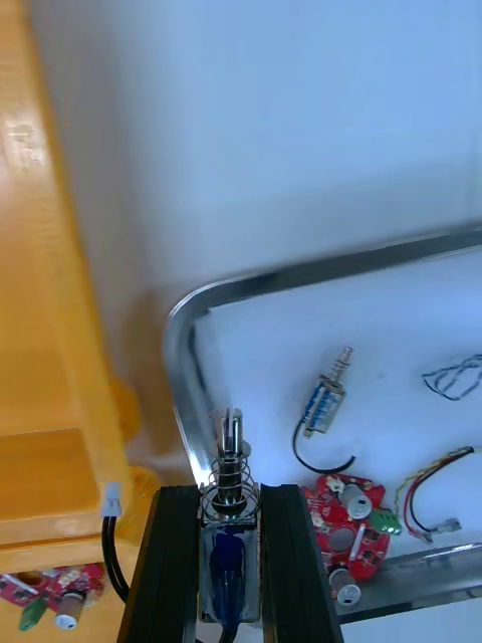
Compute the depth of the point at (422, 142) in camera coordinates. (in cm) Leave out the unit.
20.8

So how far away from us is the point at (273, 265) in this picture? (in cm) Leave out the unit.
22.3

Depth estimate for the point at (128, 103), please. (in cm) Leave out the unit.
19.6

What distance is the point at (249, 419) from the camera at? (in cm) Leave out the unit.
24.8

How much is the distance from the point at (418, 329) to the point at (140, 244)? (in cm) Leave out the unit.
17.0

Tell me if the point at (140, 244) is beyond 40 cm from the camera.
no

